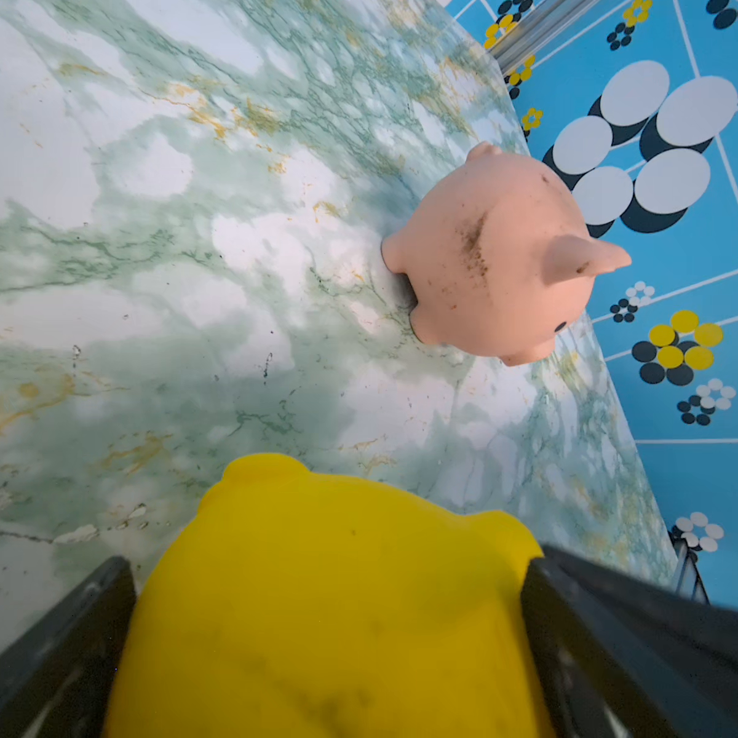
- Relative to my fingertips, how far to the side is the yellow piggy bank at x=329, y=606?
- 0.2 cm right
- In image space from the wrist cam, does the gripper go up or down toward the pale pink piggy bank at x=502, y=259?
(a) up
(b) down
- (a) up
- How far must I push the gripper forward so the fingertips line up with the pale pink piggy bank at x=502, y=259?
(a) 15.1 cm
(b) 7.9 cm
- (a) 15.1 cm
